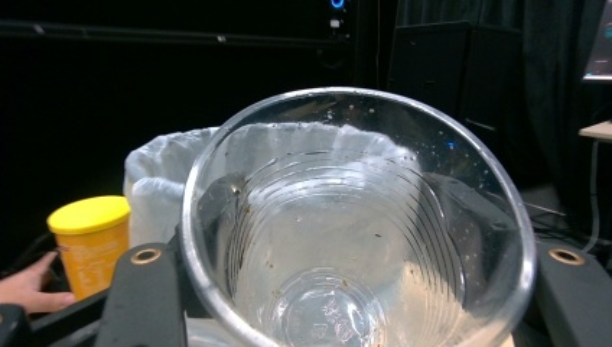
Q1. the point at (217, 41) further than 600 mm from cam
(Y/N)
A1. Y

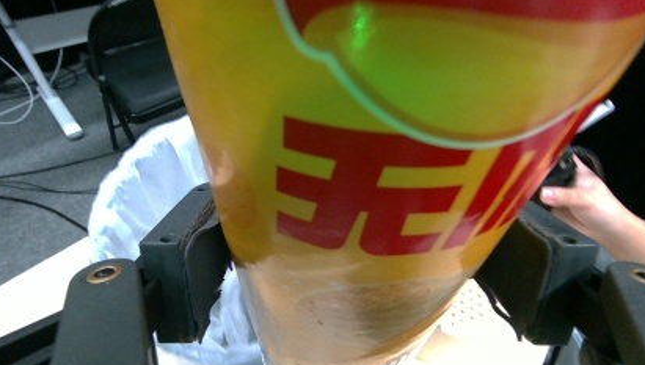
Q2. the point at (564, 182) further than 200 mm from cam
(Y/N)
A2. Y

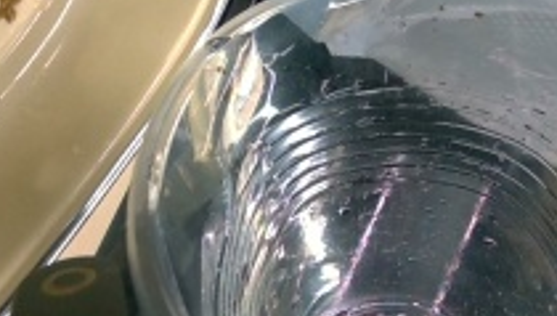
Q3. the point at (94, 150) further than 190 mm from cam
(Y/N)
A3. N

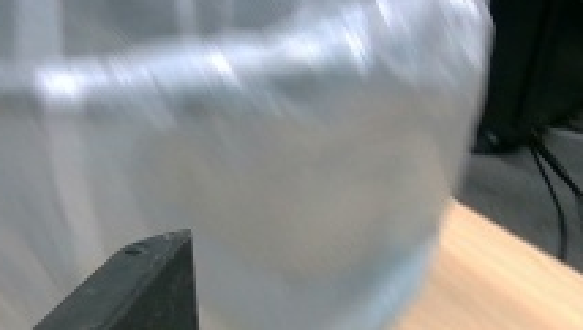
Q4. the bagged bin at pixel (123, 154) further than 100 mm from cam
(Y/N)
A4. Y

